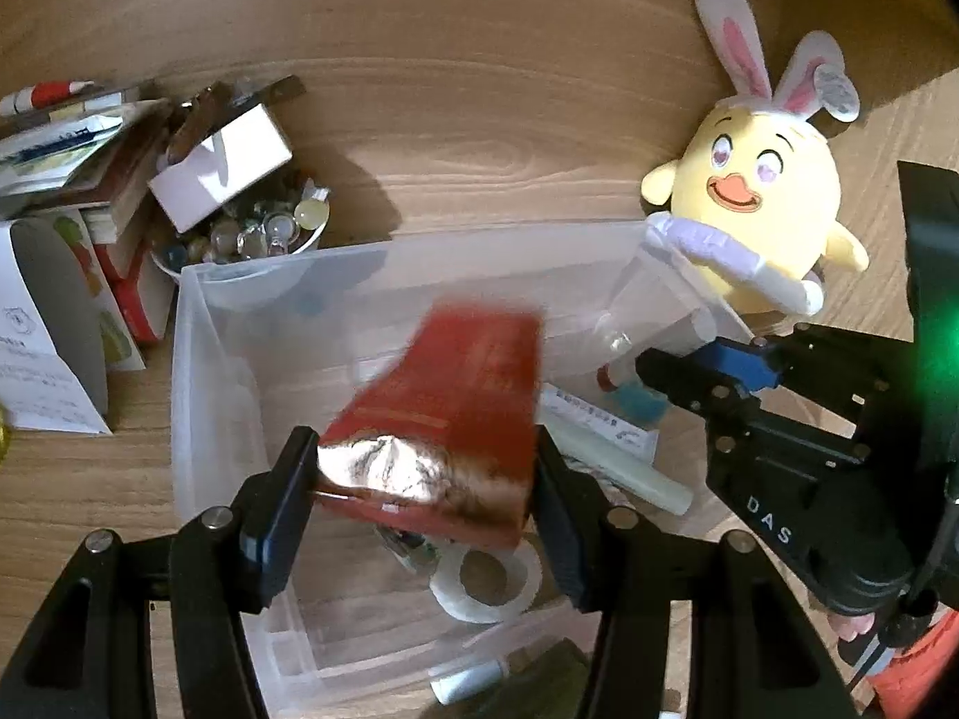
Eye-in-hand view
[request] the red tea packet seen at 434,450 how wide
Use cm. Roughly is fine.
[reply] ~5 centimetres
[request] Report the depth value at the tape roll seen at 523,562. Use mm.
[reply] ~139 millimetres
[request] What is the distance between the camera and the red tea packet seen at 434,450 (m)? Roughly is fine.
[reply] ~0.10 metres
